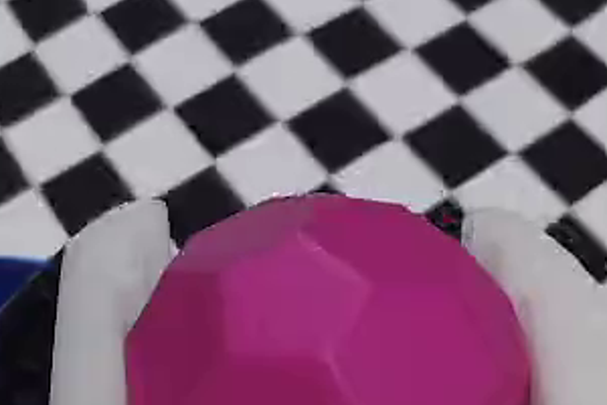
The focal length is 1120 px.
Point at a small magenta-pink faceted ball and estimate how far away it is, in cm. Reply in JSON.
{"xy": [328, 359], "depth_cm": 7.6}
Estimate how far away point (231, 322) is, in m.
0.079
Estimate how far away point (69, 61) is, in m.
0.285
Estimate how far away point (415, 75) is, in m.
0.283
